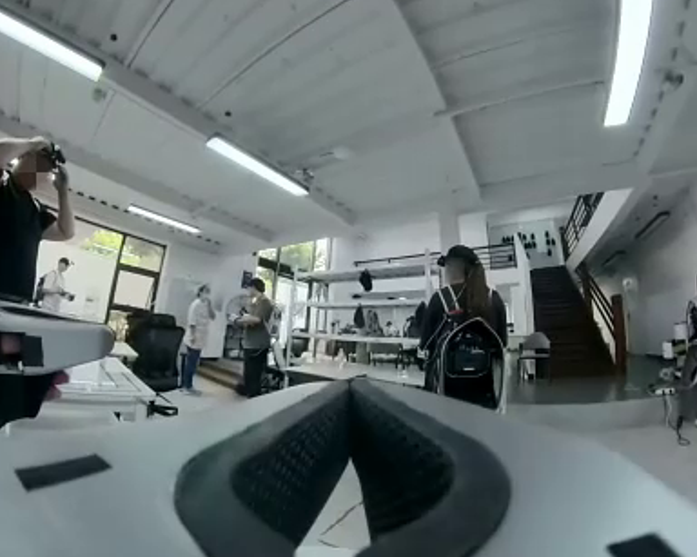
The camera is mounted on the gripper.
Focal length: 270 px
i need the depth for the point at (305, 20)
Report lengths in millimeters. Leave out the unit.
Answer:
1291
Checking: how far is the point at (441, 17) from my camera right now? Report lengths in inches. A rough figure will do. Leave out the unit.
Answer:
47
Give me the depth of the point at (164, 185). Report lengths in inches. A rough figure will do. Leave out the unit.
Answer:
132
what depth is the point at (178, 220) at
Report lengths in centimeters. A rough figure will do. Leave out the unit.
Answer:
391
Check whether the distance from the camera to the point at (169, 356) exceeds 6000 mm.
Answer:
no
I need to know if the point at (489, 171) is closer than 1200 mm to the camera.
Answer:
no
